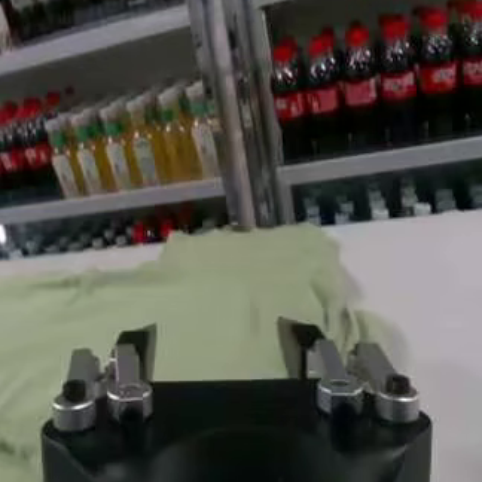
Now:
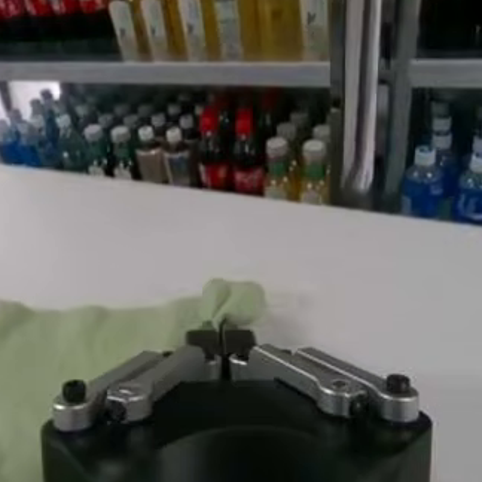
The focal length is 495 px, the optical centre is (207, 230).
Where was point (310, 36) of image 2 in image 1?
[205, 162]
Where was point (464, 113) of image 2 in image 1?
[327, 203]
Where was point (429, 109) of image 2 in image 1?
[302, 202]
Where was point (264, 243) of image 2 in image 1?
[191, 256]
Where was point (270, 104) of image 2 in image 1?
[184, 217]
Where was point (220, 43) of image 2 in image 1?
[141, 175]
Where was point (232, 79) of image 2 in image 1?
[154, 199]
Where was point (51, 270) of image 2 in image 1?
[69, 292]
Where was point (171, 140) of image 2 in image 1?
hidden
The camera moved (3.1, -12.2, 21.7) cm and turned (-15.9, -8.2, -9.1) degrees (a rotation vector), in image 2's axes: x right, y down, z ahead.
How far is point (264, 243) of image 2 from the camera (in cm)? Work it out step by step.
Match in image 1: (191, 256)
Lens distortion: small
With the camera's turn undone = (191, 256) rotated by (15.9, 8.2, 9.1) degrees = (270, 120)
Shift in y = 120 - 243 = -123 px
Pixels from centre = 120 - 230 = -110 px
Depth = (focal length × move down - pixels from centre × move ahead) / shift = (495 × (-12.2) - (-110) × 21.7) / (-123) = (-6039 - (-2387)) / (-123) = -3652 / (-123) = 29.7 cm
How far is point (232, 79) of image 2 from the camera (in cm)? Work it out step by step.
Match in image 1: (154, 199)
Lens distortion: small
With the camera's turn undone = (154, 199) rotated by (15.9, 8.2, 9.1) degrees = (241, 53)
Shift in y = 53 - 79 = -26 px
Pixels from centre = 53 - 230 = -177 px
Depth = (focal length × move down - pixels from centre × move ahead) / shift = (495 × (-12.2) - (-177) × 21.7) / (-26) = (-6039 - (-3840.9)) / (-26) = -2198.1 / (-26) = 84.5 cm
